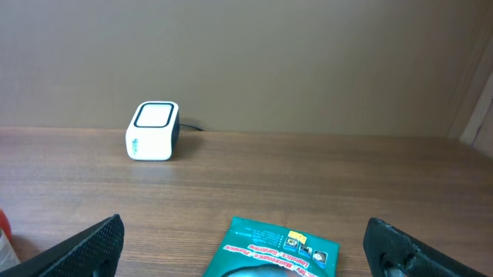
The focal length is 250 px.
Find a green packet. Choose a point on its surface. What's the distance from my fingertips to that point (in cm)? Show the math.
Where the fingertips would meet: pixel (243, 229), depth ≈ 9.5 cm
Green packet: pixel (266, 250), depth ≈ 28.1 cm
Forward = object depth − fingertip depth = 28.1 − 9.5 = 18.6 cm
Right of the fingertips ≈ 2.5 cm
Down from the fingertips ≈ 9.3 cm
Distance = √(forward² + right² + down²) = √(18.6² + 2.5² + 9.3²) = 20.9 cm
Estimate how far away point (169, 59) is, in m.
0.578
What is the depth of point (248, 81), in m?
0.597
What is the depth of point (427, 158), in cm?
53.9
